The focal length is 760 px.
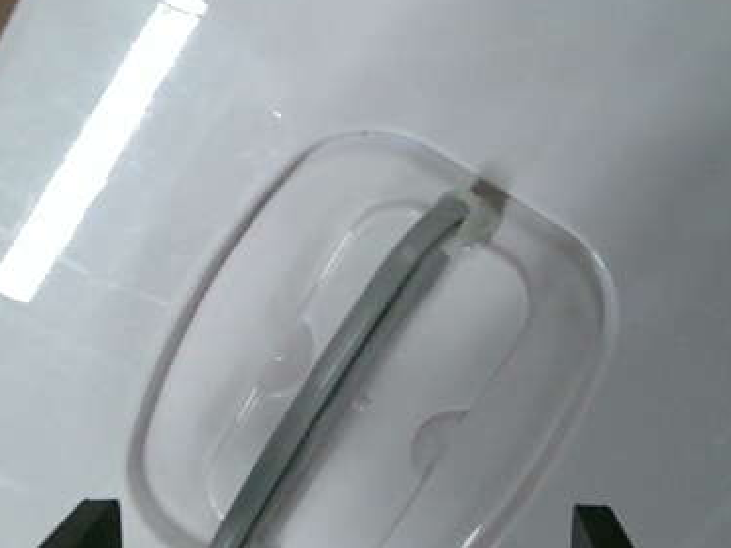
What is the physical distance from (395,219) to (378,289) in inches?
0.70

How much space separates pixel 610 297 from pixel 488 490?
0.060 metres

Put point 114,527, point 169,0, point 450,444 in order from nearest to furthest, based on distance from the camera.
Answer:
point 114,527 < point 169,0 < point 450,444

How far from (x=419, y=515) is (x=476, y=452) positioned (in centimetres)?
2.3

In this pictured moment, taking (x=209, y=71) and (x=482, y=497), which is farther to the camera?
(x=482, y=497)

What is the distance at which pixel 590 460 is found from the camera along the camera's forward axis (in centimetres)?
19.8

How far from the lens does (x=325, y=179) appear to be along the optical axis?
7.29 inches

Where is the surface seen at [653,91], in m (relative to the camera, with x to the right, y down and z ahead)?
(0.068, -0.043, 0.176)

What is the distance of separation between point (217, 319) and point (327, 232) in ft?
0.118

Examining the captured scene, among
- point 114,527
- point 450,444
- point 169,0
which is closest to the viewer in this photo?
point 114,527

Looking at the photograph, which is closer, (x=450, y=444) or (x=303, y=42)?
(x=303, y=42)

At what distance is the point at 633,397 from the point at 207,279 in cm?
11.2

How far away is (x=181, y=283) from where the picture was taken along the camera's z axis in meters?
0.194

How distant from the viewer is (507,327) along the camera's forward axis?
0.626 ft

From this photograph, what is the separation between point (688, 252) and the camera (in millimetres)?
184

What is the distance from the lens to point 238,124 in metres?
0.183

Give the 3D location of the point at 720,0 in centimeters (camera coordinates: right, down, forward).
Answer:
(8.3, -6.4, 17.0)

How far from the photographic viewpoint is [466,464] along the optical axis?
0.656 ft

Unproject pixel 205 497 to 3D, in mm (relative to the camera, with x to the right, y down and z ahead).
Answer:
(-42, 59, 208)

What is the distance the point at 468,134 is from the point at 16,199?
0.113m

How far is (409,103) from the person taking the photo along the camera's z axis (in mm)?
180

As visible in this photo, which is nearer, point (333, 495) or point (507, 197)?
point (507, 197)

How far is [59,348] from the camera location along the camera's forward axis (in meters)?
0.200
